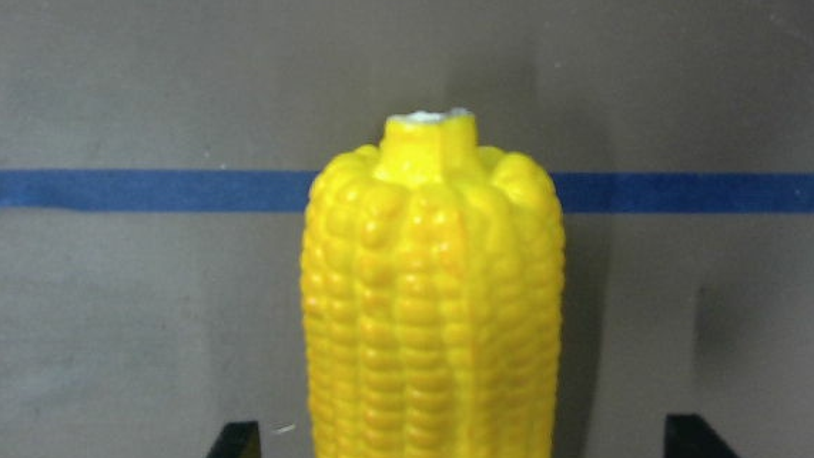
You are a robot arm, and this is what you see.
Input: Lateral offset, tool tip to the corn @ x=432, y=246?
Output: From here, 8 mm left.
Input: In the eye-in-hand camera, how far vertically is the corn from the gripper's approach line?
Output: A correction of 54 mm up.
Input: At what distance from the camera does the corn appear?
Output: It's about 109 mm away.
